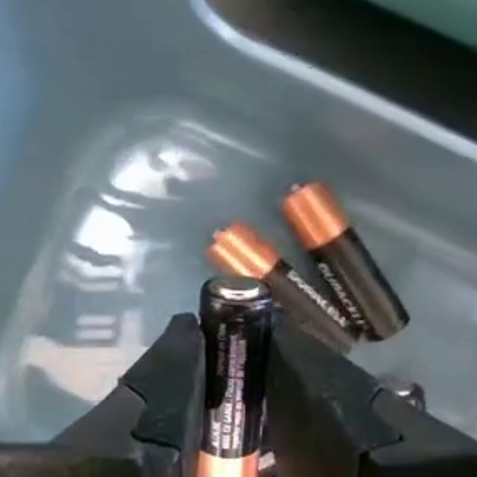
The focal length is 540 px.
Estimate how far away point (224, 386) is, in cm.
9.0
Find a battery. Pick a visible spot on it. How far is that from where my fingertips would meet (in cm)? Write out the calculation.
Where the fingertips would meet: at (233, 346), depth ≈ 11.0 cm
Battery: at (347, 266), depth ≈ 14.9 cm
Ahead = object depth − fingertip depth = 14.9 − 11.0 = 3.9 cm
Right of the fingertips ≈ 3.5 cm
Down from the fingertips ≈ -1.5 cm
Straight-line distance = √(ahead² + right² + down²) = √(3.9² + 3.5² + (-1.5)²) = 5.5 cm
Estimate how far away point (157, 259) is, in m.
0.159
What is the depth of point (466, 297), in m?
0.158
